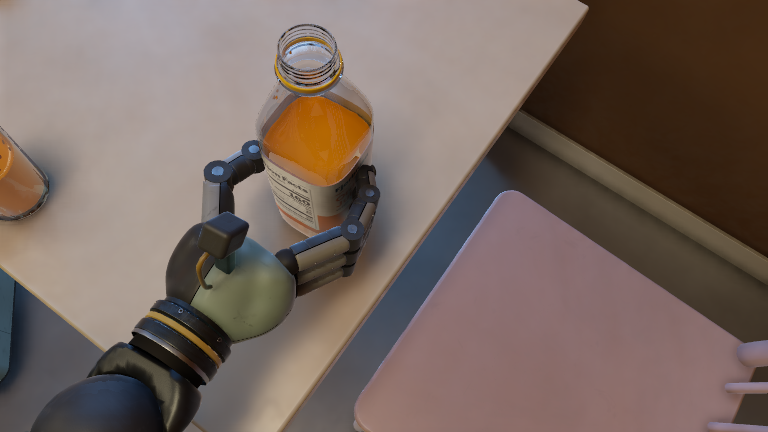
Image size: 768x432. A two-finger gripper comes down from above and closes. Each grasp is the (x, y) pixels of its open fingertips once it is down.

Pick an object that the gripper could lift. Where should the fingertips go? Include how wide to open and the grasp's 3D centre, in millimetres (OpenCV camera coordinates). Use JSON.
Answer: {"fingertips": [[259, 79], [359, 70]], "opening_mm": 62, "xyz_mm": [-46, -89, 356]}

